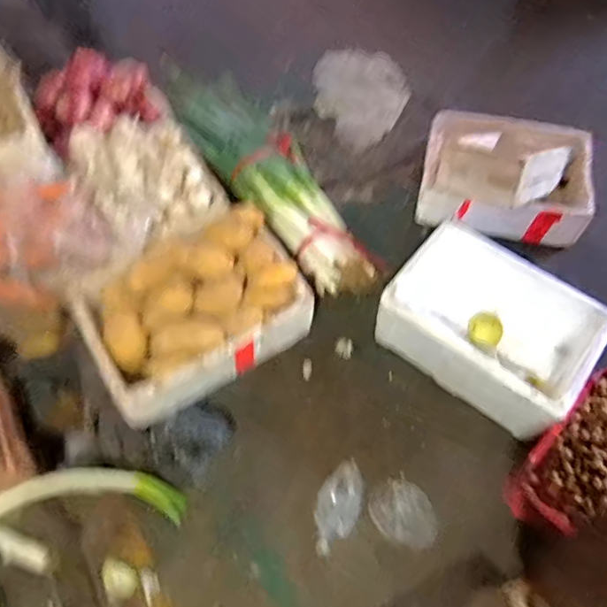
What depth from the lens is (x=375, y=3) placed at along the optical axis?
1793mm

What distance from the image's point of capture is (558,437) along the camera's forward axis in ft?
3.256

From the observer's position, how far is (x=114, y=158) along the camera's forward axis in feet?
3.944

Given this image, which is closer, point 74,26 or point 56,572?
point 56,572

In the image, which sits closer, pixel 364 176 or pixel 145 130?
pixel 145 130

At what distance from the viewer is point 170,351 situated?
39.67 inches

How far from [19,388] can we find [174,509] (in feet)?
1.395

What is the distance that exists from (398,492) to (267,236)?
2.104ft

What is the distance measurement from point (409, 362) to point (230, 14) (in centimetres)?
174.1

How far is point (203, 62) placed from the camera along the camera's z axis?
7.347 ft

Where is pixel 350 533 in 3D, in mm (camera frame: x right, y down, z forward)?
(101, 479, 1038)

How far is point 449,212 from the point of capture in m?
1.409

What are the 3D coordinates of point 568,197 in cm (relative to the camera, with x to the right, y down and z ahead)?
(80.3, -32.1, 145.0)

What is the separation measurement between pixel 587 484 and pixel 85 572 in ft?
3.298

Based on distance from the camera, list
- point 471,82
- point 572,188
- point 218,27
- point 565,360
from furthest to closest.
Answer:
1. point 218,27
2. point 471,82
3. point 572,188
4. point 565,360

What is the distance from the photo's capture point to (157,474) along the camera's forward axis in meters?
1.102

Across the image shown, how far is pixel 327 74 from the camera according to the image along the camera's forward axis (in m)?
2.035

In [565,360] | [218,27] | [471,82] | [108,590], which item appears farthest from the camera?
[218,27]

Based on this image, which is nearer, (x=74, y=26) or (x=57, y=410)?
(x=57, y=410)

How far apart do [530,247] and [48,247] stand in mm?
1294

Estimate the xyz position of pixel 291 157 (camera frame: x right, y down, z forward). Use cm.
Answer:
(-3.2, -43.6, 146.1)

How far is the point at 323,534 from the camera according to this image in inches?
40.95

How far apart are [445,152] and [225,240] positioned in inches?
23.61
